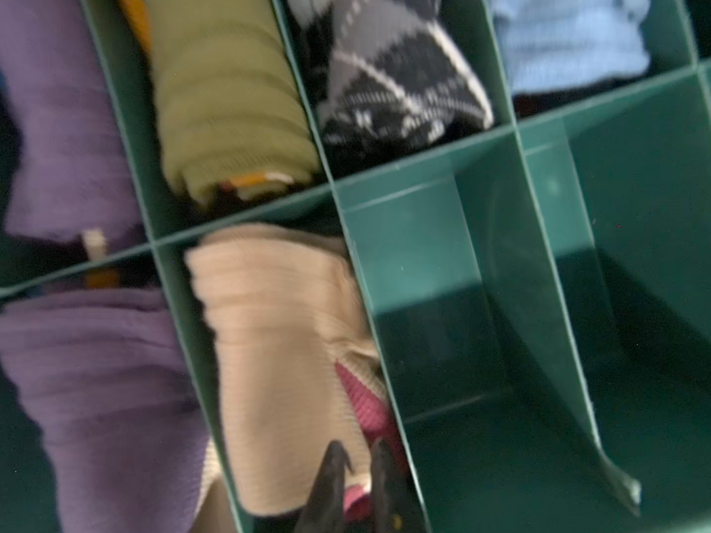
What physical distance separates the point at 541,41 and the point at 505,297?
0.086 m

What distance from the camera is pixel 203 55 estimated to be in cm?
9.0

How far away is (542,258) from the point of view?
0.341 feet

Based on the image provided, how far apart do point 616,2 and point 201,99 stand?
0.119 metres

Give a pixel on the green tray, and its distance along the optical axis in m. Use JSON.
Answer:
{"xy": [423, 244], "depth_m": 0.164}

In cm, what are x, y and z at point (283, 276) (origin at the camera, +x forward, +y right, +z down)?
(10.5, -2.3, 0.3)

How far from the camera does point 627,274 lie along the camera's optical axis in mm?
149

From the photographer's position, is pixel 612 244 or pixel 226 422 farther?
pixel 612 244

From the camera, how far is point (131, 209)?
0.333ft

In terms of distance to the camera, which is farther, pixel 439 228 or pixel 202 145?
pixel 439 228

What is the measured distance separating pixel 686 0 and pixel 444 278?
14.8cm

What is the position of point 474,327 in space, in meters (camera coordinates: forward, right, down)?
(0.167, 0.060, 0.028)

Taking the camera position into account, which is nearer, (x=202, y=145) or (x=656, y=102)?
(x=202, y=145)

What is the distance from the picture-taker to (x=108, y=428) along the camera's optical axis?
9.5cm

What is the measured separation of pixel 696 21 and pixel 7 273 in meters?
0.274

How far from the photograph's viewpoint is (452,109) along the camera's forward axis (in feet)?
0.300

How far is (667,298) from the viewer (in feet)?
0.431

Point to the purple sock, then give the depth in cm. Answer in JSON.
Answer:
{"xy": [102, 414], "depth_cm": 9.4}

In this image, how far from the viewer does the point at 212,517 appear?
12.3cm

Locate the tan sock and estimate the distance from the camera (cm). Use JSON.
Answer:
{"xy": [278, 357], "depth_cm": 10.2}
